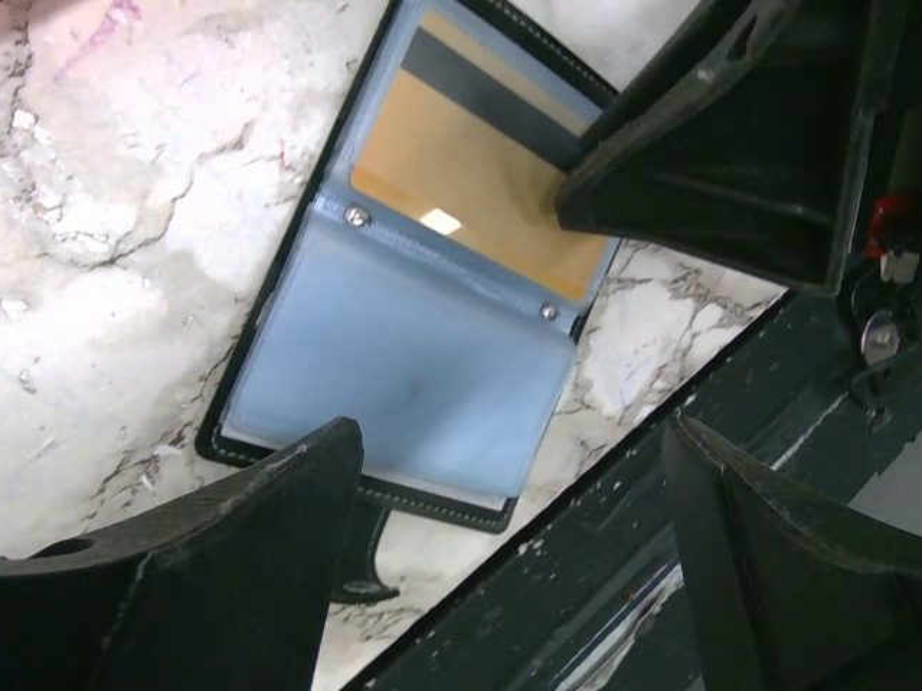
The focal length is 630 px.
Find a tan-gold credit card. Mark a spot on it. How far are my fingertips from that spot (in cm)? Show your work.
Where the fingertips would meet: at (514, 432), depth ≈ 14.9 cm
Tan-gold credit card: at (468, 154), depth ≈ 18.4 cm
Forward = object depth - fingertip depth = 18.4 - 14.9 = 3.5 cm
Right of the fingertips ≈ -1.5 cm
Down from the fingertips ≈ -7.7 cm
Total distance = √(forward² + right² + down²) = √(3.5² + (-1.5)² + (-7.7)²) = 8.6 cm
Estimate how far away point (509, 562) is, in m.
0.233
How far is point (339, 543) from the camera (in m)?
0.131
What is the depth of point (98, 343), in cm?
15.7
